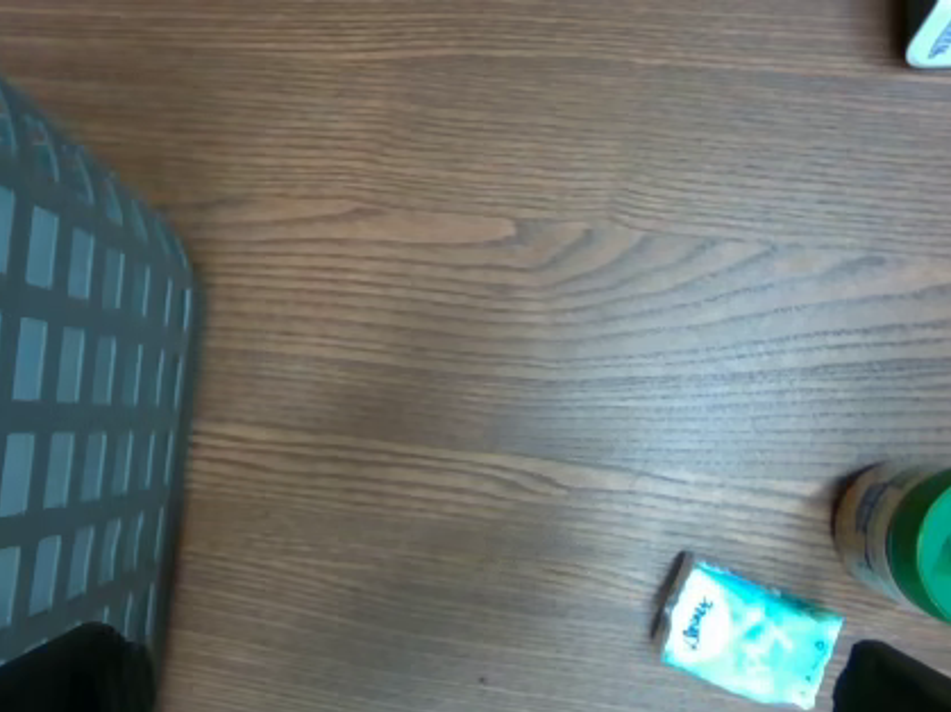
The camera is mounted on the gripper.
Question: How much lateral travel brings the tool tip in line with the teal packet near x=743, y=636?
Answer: Right: 120 millimeters.

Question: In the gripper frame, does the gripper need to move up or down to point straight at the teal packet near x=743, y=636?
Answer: Down.

